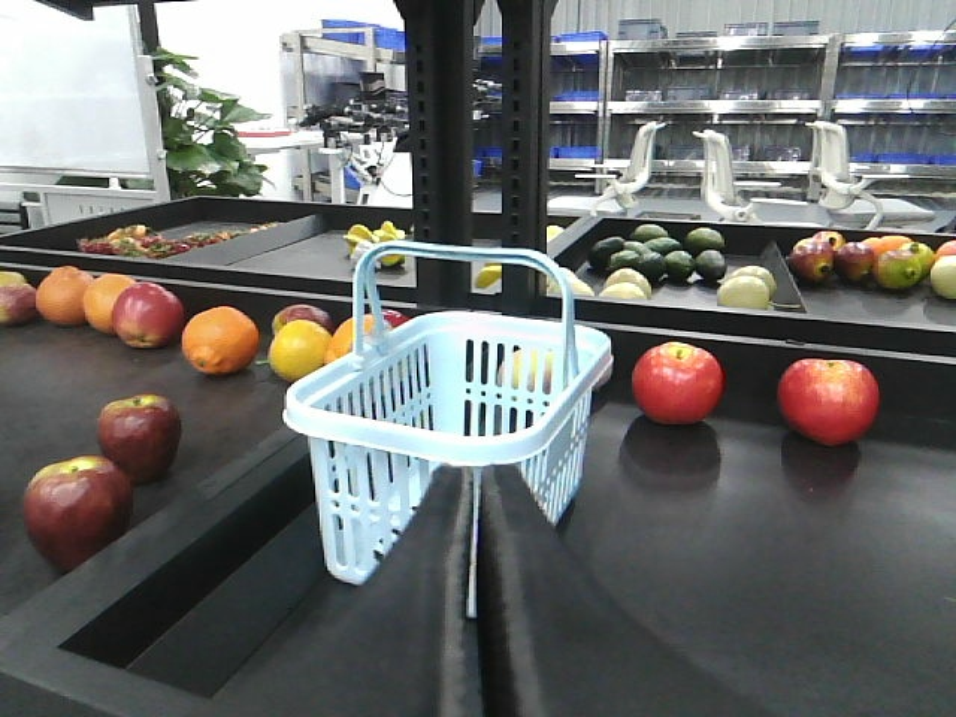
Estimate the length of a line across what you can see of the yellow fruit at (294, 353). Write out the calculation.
Physical size ~ 8.1 cm
Edges: (275, 372), (321, 327)
Apparent size = sqrt((321 - 275)**2 + (372 - 327)**2) = 64 px
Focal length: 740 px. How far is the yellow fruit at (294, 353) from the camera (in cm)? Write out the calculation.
Distance = focal length * physical size / apparent size = 740 * 8.1 / 64 = 93.7 cm
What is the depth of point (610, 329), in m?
0.960
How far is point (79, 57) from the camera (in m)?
2.018
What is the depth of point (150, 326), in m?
1.081
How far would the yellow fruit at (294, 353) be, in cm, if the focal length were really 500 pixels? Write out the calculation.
Distance = focal length * physical size / apparent size = 500 * 8.1 / 64 = 63.3 cm
